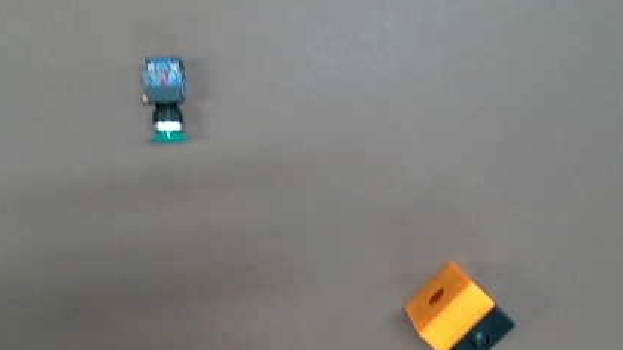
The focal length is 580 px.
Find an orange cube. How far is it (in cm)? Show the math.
Position in the image: (456, 316)
Opposite edges: (424, 285), (488, 349)
Size in the image = sqrt((488 - 424)^2 + (349 - 285)^2) = 91 px
Physical size: about 9.2 cm
Distance from the camera = focal length * physical size / size in the image = 580 * 9.2 / 91 = 58.6 cm
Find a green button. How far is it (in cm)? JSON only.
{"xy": [166, 99], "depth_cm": 54.2}
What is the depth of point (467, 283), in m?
0.554
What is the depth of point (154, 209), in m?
0.597
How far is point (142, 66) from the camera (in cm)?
55.9
